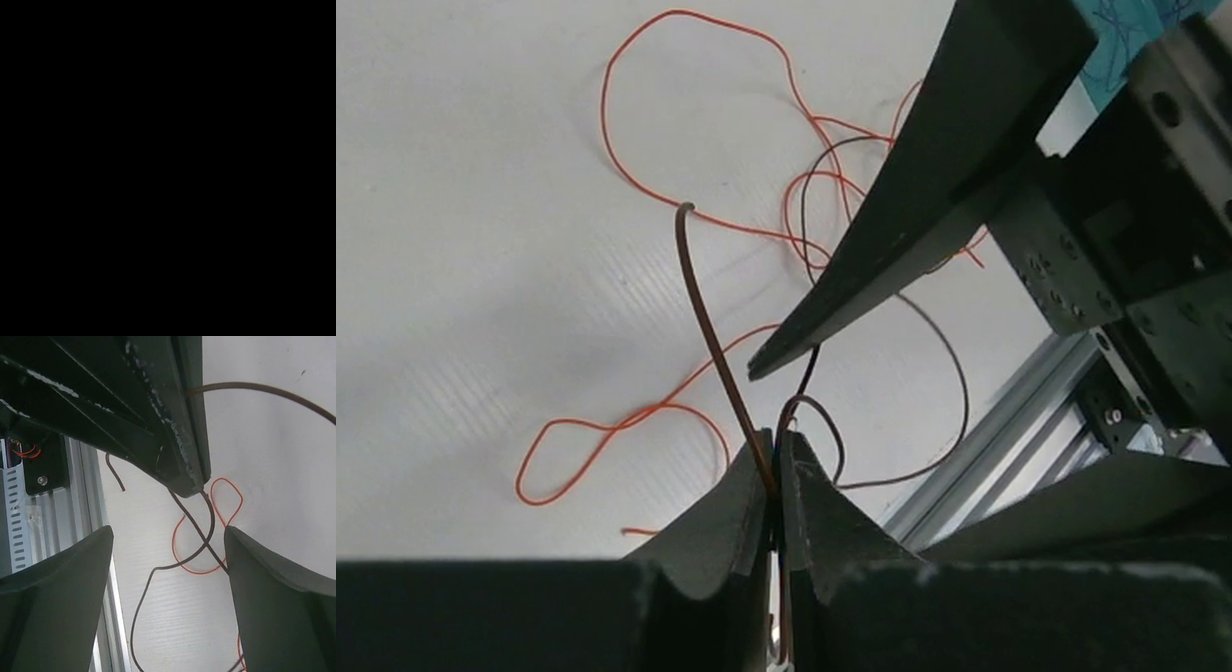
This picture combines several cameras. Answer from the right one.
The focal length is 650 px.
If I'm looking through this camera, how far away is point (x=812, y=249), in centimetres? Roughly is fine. approx. 41 cm
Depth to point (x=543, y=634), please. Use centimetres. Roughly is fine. approx. 3 cm
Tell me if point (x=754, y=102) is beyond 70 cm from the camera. no
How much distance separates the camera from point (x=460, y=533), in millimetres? approx. 292 mm
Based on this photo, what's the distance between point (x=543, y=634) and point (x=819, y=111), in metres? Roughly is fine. approx. 0.43 m
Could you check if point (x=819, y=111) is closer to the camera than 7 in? no
